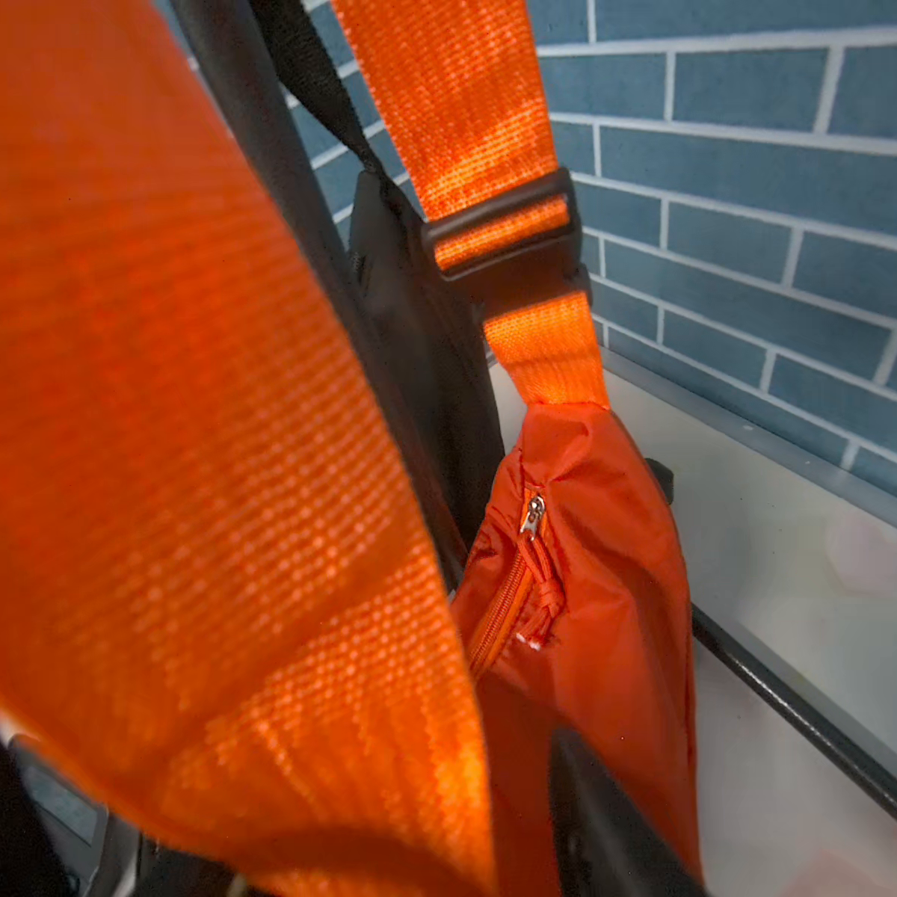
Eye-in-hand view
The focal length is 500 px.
If the gripper were to line up with the orange strap at 447,57, would it shift left or right? -> Looks like right.
Find how much the orange strap at 447,57 is above or below the end effector axis, per the wrist camera. -> 4.5 inches up in the wrist view.
Along the line the hand is pointing, how far ahead of the fingertips does the orange strap at 447,57 lie? -> Roughly 3.4 inches ahead of the tips.
